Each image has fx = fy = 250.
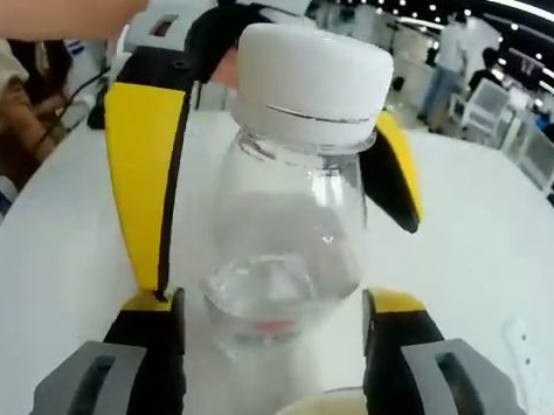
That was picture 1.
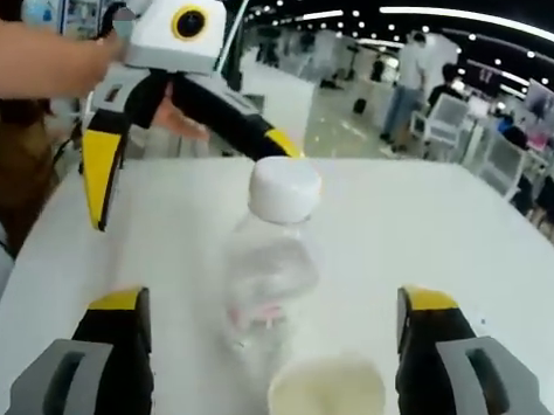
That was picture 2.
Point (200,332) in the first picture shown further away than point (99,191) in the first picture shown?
Nope.
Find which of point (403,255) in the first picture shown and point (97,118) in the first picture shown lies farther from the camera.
Point (97,118) in the first picture shown.
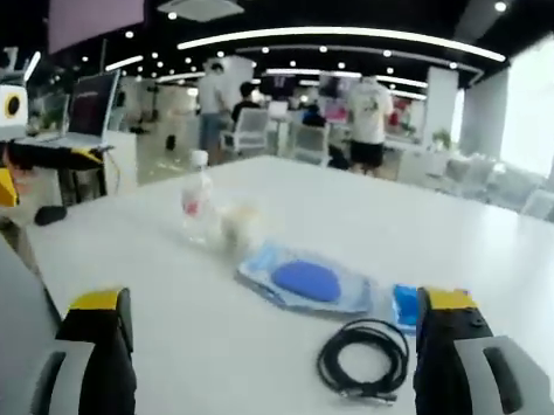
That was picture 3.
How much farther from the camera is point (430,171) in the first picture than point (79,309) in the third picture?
301 mm.
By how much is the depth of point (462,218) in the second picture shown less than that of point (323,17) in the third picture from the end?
3394 mm.
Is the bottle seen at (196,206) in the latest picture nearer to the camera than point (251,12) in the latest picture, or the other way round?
The bottle seen at (196,206) in the latest picture.
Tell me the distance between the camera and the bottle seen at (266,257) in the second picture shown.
Around 121 mm.
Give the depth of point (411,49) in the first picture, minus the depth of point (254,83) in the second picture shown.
1843 mm.
